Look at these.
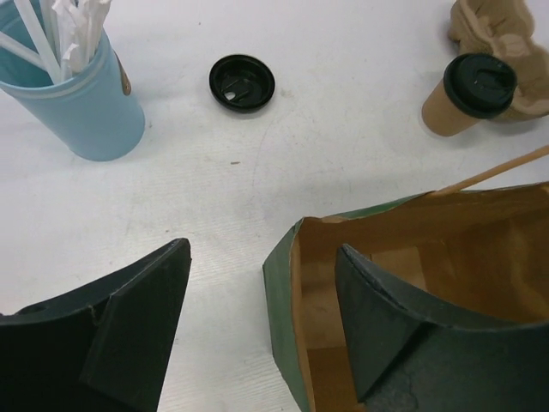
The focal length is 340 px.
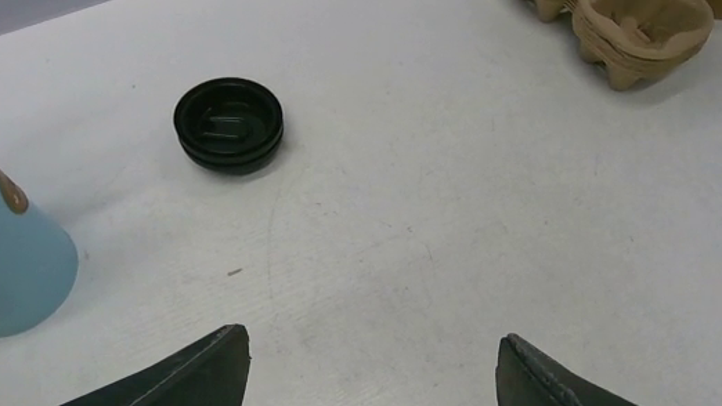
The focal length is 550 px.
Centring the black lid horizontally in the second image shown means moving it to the right.
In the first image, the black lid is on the right.
